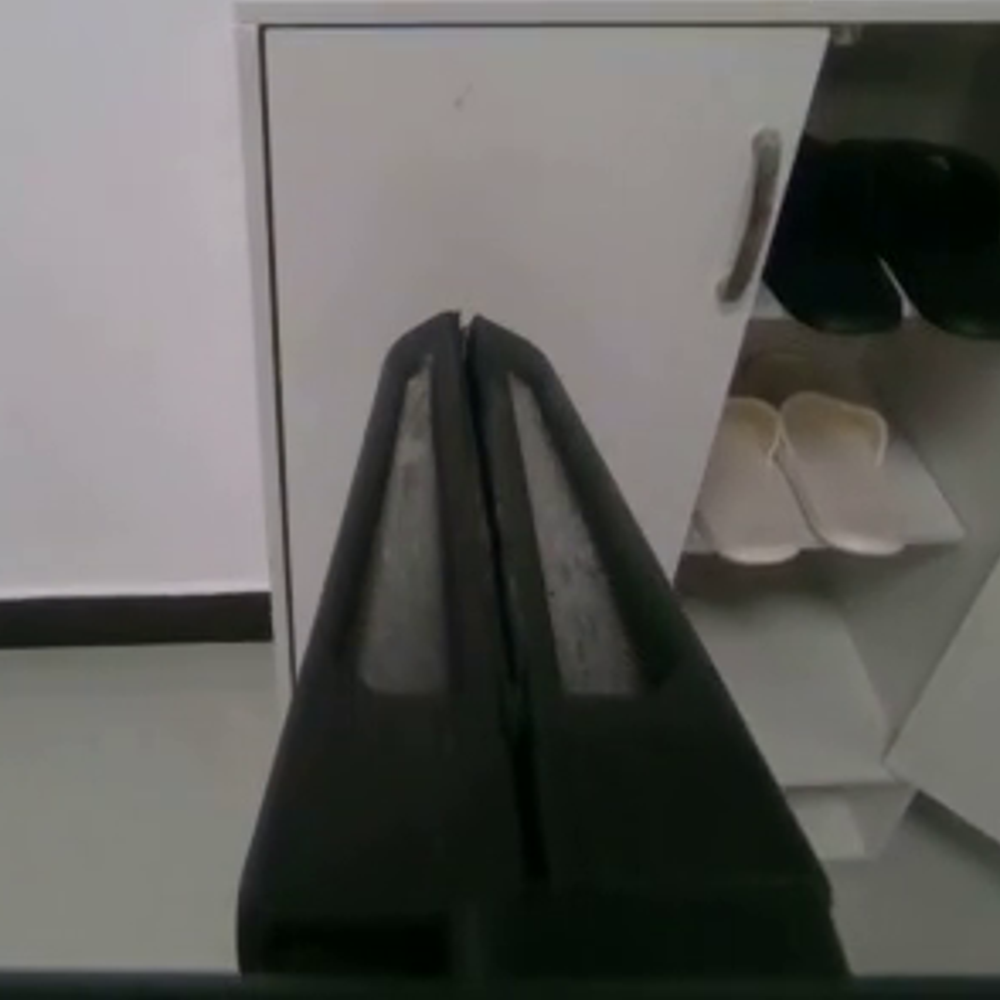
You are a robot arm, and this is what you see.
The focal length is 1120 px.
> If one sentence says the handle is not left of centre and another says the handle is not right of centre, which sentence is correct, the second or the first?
the first
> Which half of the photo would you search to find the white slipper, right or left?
right
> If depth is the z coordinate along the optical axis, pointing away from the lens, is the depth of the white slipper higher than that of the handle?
yes
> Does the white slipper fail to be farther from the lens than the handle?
no
